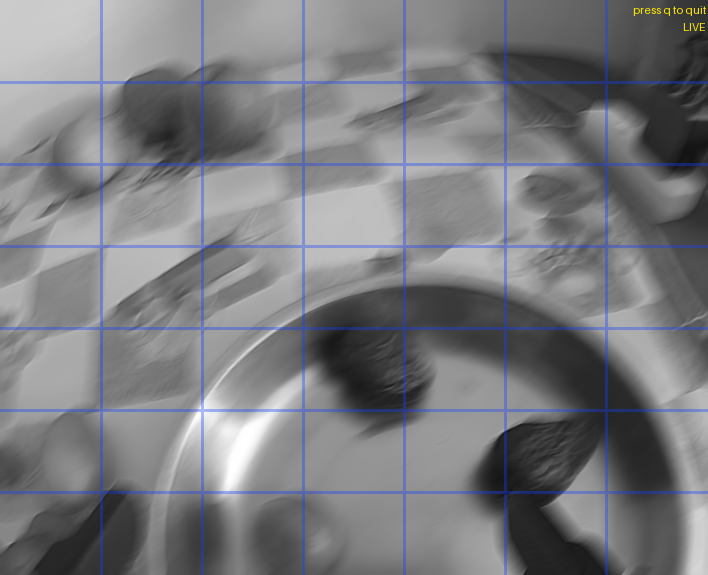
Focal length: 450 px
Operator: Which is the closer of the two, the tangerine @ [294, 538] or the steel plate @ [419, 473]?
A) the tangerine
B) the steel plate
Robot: A)
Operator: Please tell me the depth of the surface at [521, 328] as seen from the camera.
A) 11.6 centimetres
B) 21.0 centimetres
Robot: B)
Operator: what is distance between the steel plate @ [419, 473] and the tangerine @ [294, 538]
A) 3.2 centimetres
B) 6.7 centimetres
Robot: B)
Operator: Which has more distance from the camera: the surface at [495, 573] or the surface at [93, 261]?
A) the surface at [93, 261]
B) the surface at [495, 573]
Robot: A)
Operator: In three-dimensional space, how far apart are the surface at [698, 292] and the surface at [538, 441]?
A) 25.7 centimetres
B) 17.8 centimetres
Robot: B)
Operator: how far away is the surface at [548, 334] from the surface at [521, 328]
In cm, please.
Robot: 1.4 centimetres
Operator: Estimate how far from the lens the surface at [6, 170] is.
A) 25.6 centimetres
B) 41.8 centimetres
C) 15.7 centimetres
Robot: B)
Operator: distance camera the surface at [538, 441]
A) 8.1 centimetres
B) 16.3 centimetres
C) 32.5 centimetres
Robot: B)
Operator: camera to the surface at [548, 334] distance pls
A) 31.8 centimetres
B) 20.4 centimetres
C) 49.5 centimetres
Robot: B)
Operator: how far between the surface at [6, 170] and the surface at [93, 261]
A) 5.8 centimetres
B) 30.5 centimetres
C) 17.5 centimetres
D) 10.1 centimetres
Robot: B)
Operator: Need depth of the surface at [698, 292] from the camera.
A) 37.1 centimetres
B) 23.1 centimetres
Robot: B)
